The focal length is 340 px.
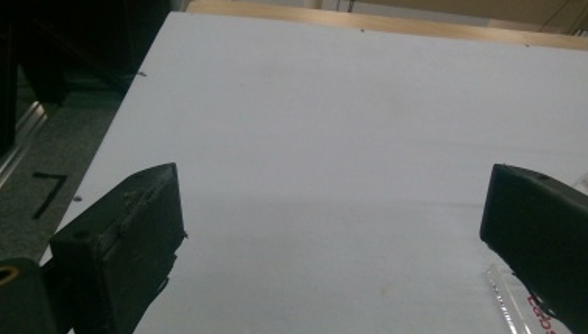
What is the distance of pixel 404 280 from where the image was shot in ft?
0.536

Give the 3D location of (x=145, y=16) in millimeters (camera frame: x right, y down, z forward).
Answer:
(-540, -549, 1240)

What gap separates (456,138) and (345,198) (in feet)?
0.373

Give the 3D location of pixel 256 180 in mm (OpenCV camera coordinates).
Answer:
(-22, 8, 198)

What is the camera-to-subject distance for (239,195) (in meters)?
0.189

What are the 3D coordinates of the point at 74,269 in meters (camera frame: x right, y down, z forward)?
(-0.039, 0.018, 0.060)

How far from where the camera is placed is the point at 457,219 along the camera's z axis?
0.195 m

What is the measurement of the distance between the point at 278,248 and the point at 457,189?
0.404ft

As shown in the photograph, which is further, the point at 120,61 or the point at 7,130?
the point at 120,61

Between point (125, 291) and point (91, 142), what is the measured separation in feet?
4.087

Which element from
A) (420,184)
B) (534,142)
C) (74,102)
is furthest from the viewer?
(74,102)

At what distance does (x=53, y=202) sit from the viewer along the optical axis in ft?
3.118

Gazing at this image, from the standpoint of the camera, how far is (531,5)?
1.434m

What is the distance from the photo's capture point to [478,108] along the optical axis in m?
0.285

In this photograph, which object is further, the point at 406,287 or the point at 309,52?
the point at 309,52

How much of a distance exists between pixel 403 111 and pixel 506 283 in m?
0.146

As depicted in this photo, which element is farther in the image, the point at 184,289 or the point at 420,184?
the point at 420,184

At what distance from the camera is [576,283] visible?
0.070 m

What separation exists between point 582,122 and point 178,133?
0.332 metres

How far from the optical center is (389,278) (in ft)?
0.536

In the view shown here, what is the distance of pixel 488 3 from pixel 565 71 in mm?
1342

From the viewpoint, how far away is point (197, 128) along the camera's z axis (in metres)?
0.224

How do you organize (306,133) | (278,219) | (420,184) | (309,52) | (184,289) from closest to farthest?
(184,289) → (278,219) → (420,184) → (306,133) → (309,52)
